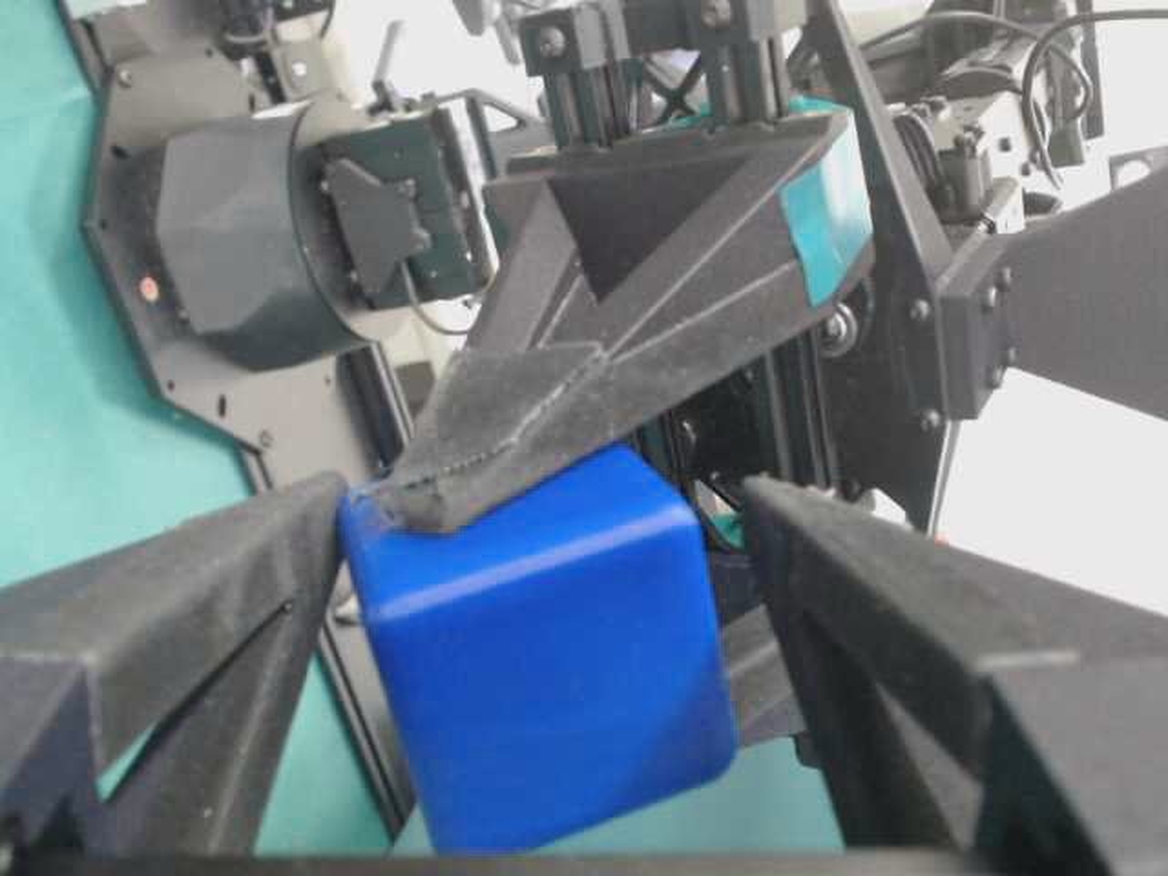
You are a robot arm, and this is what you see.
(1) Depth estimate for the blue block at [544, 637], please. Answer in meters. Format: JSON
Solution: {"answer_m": 0.134}
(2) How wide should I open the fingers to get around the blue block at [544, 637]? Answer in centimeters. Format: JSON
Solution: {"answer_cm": 3.9}
